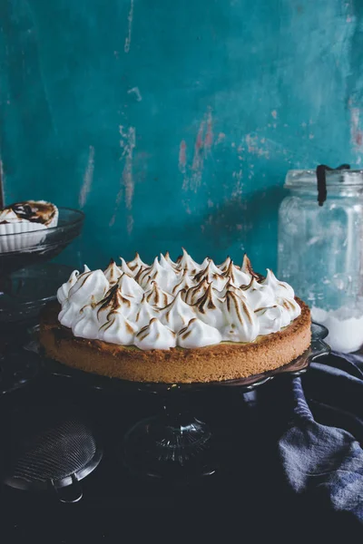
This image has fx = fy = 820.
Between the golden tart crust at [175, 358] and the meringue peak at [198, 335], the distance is 0.032m.
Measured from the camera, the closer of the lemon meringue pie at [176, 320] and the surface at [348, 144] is the lemon meringue pie at [176, 320].
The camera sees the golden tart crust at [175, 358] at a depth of 0.720m.
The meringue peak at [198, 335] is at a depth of 0.734m.
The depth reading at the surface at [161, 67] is 1.073m.
